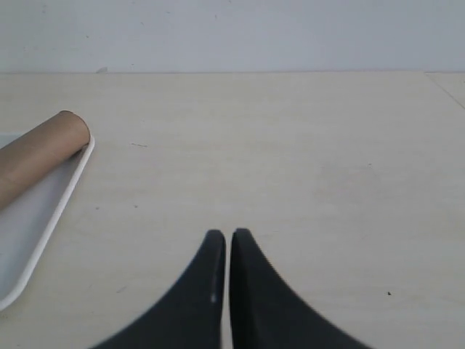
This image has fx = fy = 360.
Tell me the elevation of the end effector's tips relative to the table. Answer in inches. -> About 6.6 inches
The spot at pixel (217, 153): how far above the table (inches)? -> About 0.0 inches
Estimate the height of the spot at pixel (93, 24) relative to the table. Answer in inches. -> About 3.5 inches
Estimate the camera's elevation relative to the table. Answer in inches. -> About 10.4 inches
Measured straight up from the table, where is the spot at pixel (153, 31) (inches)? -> About 3.0 inches
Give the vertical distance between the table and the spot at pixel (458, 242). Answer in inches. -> About 0.0 inches
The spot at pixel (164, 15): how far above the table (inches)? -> About 4.0 inches
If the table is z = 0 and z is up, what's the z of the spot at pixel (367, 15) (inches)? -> About 3.9 inches
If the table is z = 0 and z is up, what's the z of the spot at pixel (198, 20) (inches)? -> About 3.7 inches
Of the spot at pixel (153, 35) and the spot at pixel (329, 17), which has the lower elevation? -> The spot at pixel (153, 35)
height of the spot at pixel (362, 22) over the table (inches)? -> About 3.4 inches
